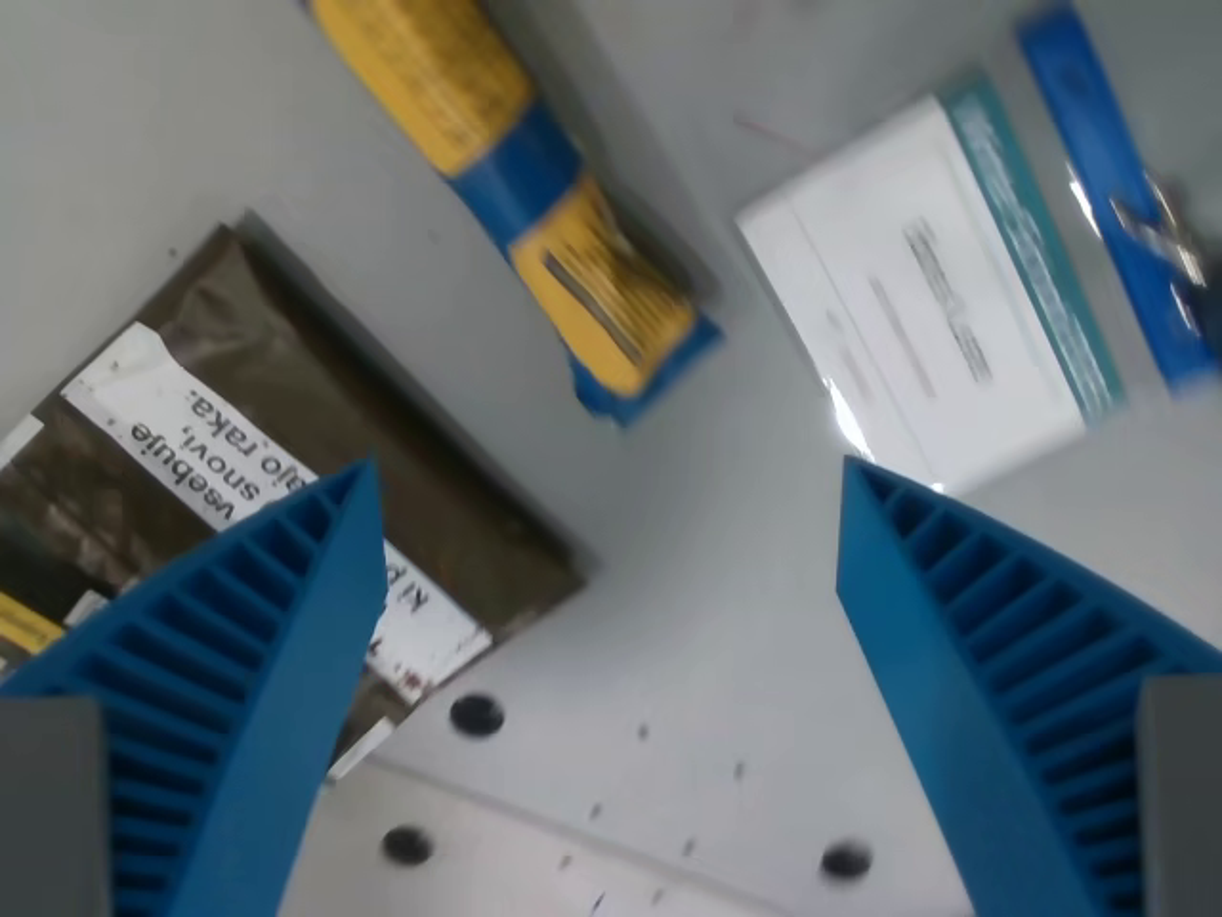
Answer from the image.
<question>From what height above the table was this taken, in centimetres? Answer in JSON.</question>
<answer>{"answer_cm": 31.3}</answer>
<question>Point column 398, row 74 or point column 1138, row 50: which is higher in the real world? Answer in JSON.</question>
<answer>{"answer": "point column 398, row 74"}</answer>
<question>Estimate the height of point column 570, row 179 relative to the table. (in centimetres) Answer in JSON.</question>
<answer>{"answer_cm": 2.7}</answer>
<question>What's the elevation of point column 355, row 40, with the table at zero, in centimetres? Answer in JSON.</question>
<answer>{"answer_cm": 2.9}</answer>
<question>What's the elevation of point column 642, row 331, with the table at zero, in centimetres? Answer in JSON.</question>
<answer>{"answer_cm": 2.9}</answer>
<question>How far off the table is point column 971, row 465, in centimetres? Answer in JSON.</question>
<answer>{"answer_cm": 0.0}</answer>
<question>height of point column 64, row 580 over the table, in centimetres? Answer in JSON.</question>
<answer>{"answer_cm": 1.7}</answer>
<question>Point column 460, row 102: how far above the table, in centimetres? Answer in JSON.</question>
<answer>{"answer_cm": 3.4}</answer>
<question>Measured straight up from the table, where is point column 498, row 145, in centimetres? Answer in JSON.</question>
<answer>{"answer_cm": 3.3}</answer>
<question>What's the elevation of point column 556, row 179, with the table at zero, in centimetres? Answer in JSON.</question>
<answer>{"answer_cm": 2.9}</answer>
